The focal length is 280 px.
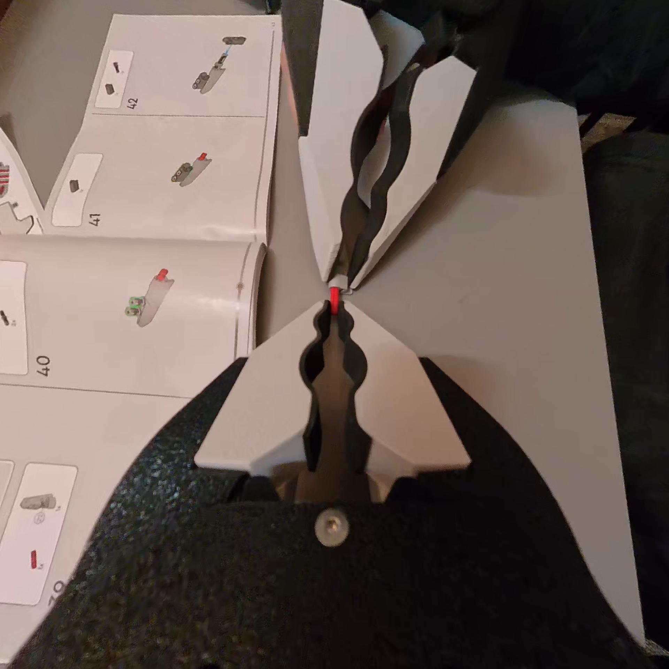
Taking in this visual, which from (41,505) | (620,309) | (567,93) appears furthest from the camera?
(567,93)

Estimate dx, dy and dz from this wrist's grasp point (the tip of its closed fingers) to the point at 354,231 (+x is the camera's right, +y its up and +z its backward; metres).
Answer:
(0.012, 0.046, -0.014)

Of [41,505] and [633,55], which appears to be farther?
[633,55]

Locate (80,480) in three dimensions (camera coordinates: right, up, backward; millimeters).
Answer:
(-118, -68, -131)

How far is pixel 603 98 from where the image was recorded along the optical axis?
0.192 m

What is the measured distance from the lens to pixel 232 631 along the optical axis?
0.128 feet

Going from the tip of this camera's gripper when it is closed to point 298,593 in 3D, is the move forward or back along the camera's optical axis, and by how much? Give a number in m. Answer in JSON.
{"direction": "back", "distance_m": 0.110}

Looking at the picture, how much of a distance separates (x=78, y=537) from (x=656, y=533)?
0.281m

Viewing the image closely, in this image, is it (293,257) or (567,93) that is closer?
(293,257)

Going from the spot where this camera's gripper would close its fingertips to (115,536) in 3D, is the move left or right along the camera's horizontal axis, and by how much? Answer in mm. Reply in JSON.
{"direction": "left", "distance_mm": 40}

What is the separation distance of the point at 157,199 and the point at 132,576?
18.7 cm

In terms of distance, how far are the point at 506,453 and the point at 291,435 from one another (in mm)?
52

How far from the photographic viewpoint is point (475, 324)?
15.5 cm

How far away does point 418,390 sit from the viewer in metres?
0.084

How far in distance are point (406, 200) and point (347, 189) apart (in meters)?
0.029

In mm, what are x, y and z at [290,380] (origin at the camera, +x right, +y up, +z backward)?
(-14, -14, -87)

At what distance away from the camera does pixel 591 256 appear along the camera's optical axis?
0.166 metres

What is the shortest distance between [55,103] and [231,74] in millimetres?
119

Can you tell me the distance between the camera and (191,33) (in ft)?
0.679

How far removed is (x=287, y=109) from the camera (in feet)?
0.633

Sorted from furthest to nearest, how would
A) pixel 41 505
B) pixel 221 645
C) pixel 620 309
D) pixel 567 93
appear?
pixel 567 93
pixel 620 309
pixel 41 505
pixel 221 645

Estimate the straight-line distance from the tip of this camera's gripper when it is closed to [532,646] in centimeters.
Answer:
13.1

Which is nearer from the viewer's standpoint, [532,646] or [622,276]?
[532,646]

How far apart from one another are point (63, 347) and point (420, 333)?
17.7 cm

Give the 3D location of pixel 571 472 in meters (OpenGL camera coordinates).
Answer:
(0.115, -0.067, -0.136)

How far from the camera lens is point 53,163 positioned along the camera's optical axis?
6.99 inches

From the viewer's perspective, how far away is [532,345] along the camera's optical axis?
152 millimetres
